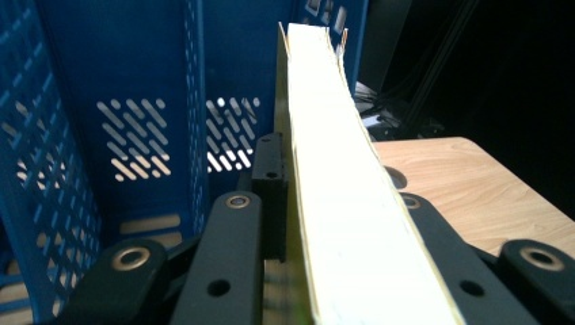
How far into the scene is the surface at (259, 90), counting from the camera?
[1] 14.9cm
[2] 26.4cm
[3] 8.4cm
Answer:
[2] 26.4cm
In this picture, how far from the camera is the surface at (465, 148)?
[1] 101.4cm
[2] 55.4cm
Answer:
[2] 55.4cm
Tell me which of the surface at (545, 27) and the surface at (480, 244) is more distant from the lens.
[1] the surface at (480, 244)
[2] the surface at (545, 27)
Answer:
[2] the surface at (545, 27)
